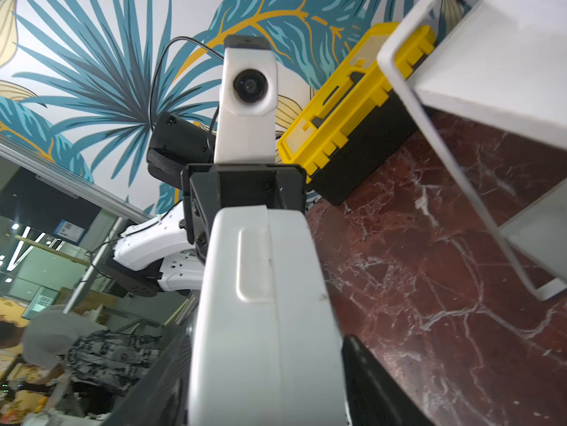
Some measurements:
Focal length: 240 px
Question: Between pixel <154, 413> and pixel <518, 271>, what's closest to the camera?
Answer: pixel <154, 413>

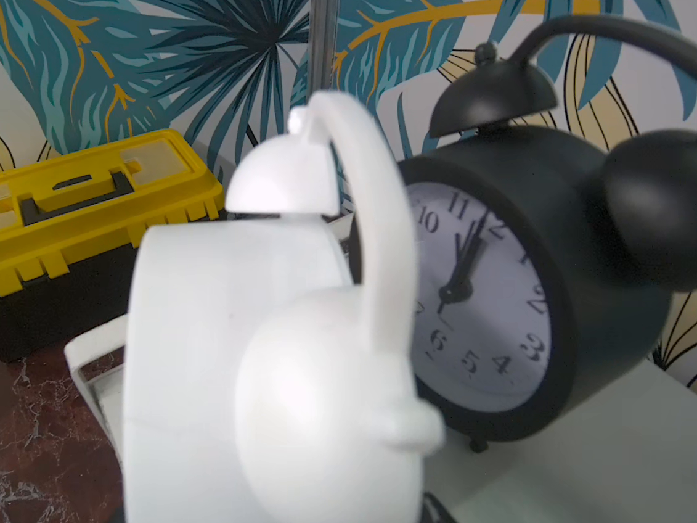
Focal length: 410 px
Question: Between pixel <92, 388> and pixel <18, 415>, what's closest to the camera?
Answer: pixel <92, 388>

